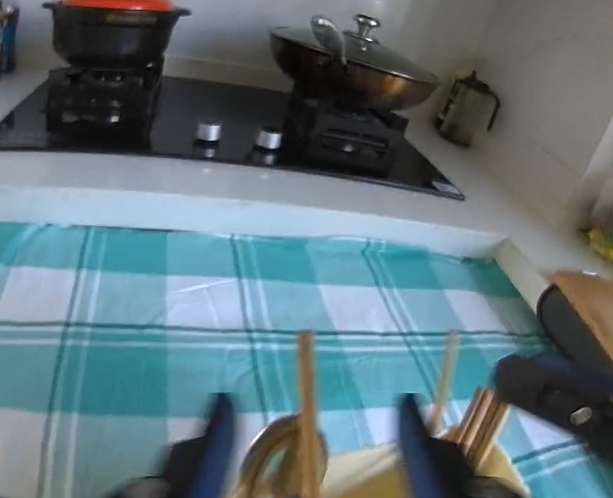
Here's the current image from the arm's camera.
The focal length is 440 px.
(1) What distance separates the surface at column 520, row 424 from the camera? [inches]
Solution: 15.3in.
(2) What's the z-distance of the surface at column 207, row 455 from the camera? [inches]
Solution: 3.5in.
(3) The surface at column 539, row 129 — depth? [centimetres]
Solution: 83.7cm.
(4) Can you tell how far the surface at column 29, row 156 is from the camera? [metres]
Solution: 0.471m.
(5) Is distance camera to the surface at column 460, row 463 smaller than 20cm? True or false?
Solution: True.
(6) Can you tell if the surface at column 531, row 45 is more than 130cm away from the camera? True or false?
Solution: False.
